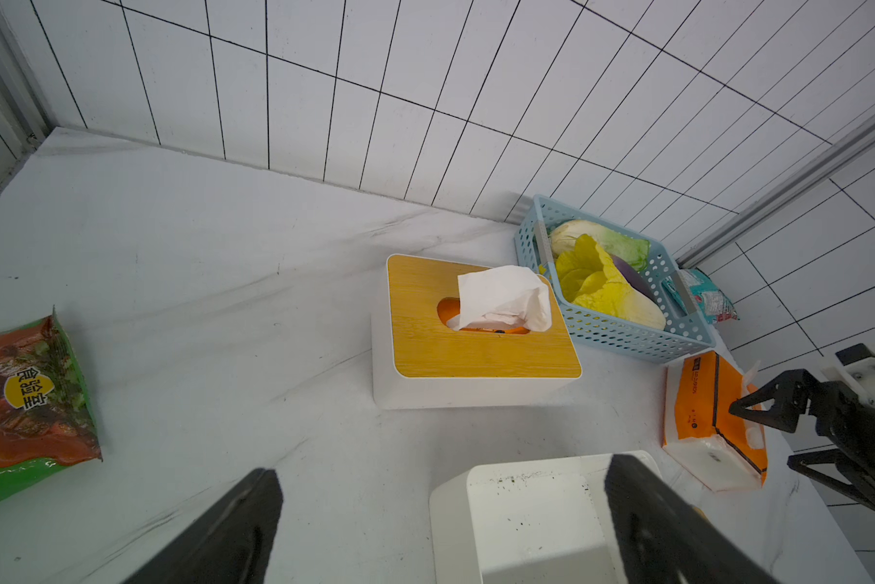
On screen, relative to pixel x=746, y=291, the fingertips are lower.
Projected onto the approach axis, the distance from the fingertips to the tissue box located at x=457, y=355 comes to 185 mm.
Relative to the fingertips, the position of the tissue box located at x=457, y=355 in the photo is higher.
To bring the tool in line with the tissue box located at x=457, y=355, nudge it right.
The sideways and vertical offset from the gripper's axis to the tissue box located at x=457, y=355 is 31 mm right and 98 mm down.
